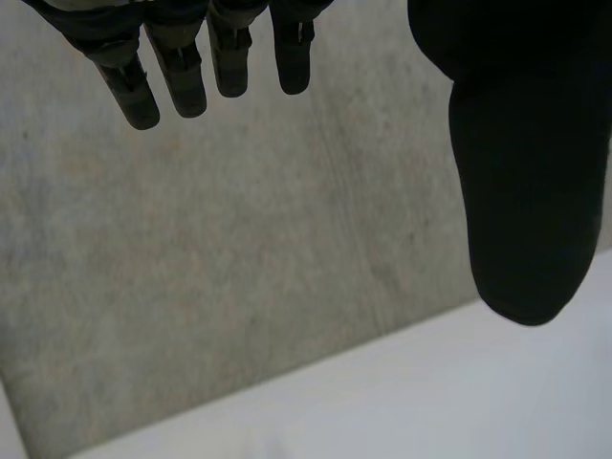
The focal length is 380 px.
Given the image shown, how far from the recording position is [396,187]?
0.665 metres

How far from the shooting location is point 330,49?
2.097 ft

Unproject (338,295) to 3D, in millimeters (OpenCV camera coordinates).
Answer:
(53, 106, 642)

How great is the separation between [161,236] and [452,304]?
520 mm

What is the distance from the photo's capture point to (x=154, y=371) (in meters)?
0.576

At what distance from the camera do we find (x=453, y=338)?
0.579m

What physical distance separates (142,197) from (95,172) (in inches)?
3.02

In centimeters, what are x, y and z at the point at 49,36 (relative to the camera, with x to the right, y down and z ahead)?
(-37.8, -28.7, 54.6)

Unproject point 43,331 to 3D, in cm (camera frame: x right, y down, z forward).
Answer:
(-38.6, 14.5, 54.4)

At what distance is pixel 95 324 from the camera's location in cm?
55.9

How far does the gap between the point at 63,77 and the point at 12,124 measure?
0.098m

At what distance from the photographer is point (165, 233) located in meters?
0.581

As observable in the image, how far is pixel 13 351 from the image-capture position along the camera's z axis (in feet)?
1.759

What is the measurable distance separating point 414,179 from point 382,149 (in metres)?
0.079

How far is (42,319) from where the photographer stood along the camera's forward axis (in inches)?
21.42

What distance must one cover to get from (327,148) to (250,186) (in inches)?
5.79

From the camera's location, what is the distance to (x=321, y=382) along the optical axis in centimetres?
55.9

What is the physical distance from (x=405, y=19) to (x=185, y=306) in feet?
2.054
